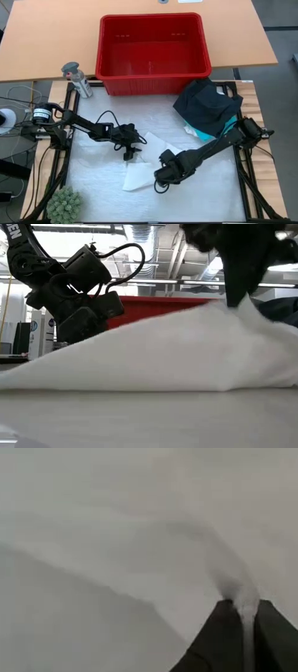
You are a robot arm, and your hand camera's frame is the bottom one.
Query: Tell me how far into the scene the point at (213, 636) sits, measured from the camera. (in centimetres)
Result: Roughly 7.9 centimetres
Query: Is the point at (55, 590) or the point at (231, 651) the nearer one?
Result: The point at (231, 651)
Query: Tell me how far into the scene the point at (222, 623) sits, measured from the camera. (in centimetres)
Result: Roughly 8.6 centimetres
